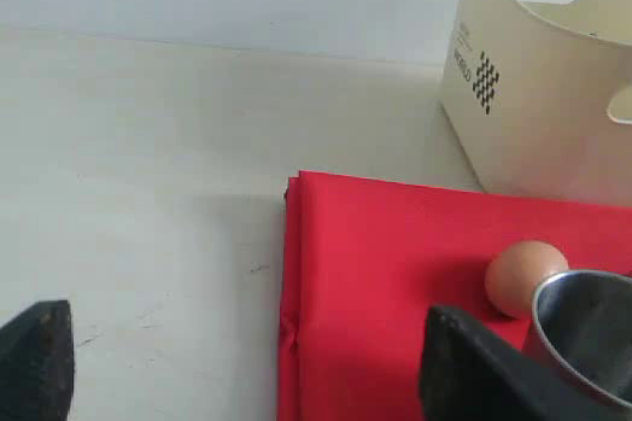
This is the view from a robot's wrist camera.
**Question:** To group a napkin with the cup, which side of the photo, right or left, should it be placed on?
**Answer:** right

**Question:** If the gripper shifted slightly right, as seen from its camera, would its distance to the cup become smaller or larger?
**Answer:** smaller

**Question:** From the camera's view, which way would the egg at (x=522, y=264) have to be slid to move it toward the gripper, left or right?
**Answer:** left

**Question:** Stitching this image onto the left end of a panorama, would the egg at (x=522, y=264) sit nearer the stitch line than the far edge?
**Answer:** yes

